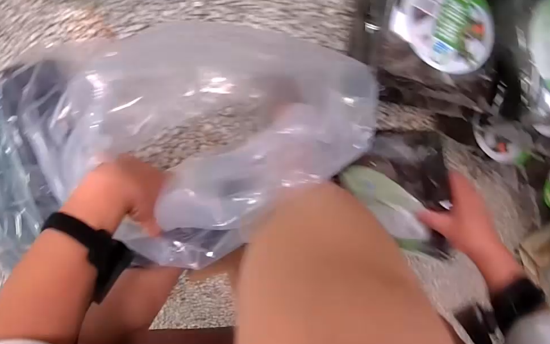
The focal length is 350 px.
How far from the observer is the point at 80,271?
0.253 metres

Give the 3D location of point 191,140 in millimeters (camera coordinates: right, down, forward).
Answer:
(-138, -51, 562)

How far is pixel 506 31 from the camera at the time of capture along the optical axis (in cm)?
35.2

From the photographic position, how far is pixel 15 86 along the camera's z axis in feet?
1.122

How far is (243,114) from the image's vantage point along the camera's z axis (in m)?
0.545

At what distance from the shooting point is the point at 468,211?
1.253 feet

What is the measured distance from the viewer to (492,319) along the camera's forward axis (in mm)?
337

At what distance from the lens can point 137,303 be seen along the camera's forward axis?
1.363ft

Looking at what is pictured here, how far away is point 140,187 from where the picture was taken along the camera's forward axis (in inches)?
14.26

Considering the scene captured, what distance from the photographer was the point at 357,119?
1.141 feet

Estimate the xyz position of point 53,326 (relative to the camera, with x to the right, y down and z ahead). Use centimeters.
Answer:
(-17.9, 12.2, 21.6)
